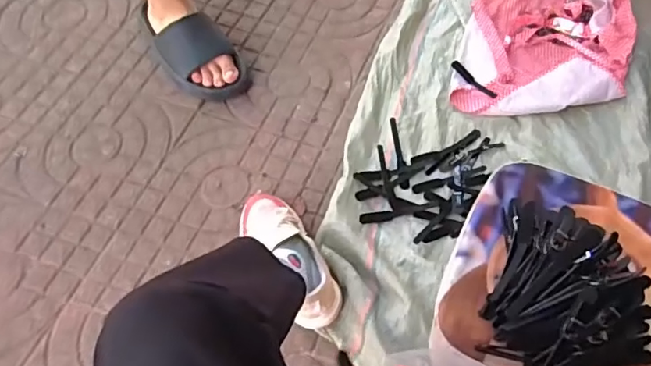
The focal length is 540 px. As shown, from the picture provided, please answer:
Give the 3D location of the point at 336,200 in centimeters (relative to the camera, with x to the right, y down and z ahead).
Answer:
(2.4, 2.8, 91.8)

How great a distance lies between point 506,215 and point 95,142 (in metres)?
0.784

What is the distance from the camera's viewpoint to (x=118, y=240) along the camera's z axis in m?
0.977

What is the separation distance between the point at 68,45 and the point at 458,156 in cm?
83.4

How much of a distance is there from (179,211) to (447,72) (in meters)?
0.561

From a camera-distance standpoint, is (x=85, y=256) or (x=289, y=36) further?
(x=289, y=36)

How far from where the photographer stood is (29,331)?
3.020 ft

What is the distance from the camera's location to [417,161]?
0.969 m

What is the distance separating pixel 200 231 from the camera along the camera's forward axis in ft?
3.185

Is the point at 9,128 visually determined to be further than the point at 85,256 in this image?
Yes

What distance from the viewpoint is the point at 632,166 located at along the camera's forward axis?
35.39 inches

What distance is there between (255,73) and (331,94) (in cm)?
16.1

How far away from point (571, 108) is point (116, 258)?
2.771 ft

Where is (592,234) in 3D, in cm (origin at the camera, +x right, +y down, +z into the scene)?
(28.4, 5.6, 53.7)

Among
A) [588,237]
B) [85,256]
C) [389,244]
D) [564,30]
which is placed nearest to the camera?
[588,237]

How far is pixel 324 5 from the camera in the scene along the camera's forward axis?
1207 mm

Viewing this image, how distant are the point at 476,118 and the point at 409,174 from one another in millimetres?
180

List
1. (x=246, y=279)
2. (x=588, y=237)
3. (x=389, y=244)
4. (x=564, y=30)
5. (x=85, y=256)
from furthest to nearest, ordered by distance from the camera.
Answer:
1. (x=564, y=30)
2. (x=85, y=256)
3. (x=389, y=244)
4. (x=246, y=279)
5. (x=588, y=237)

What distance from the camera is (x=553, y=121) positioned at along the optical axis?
3.202 feet

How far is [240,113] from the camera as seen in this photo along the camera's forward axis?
3.515ft

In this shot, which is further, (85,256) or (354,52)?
(354,52)

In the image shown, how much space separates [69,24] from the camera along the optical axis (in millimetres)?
1251

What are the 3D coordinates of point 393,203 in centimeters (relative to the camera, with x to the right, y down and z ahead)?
(12.3, 3.4, 93.0)
